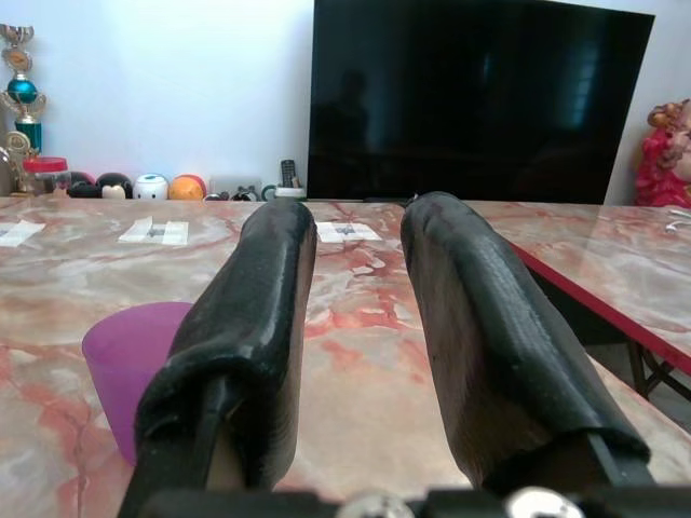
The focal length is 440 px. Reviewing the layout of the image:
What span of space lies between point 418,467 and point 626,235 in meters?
0.749

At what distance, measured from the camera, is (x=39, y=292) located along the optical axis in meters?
0.464

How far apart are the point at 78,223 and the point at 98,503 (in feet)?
1.863

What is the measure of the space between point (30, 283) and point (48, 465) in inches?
11.79

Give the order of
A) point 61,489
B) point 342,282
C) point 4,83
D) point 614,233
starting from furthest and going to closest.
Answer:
1. point 4,83
2. point 614,233
3. point 342,282
4. point 61,489

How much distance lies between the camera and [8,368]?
342 mm

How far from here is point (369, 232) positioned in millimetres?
748

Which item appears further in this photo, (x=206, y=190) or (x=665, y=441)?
(x=206, y=190)

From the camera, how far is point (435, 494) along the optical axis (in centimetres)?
5.5

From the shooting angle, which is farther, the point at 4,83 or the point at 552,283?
the point at 4,83

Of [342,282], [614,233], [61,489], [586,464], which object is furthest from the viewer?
[614,233]

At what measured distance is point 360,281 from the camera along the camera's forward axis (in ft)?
1.793

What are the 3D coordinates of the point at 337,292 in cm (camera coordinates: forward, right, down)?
(50.9, -0.5, 4.6)

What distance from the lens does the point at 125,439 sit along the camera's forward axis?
247 mm

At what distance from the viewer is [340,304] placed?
484 mm

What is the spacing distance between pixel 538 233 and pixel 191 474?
2.657 ft

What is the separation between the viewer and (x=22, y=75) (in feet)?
3.945

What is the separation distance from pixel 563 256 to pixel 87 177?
1332mm

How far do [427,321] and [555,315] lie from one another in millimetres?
29

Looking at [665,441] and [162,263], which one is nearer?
[665,441]

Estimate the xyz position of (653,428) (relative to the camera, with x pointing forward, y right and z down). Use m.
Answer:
(0.323, 0.239, 0.134)

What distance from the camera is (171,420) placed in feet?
0.210

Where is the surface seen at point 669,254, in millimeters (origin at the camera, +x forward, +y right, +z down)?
(717, 558, 0)
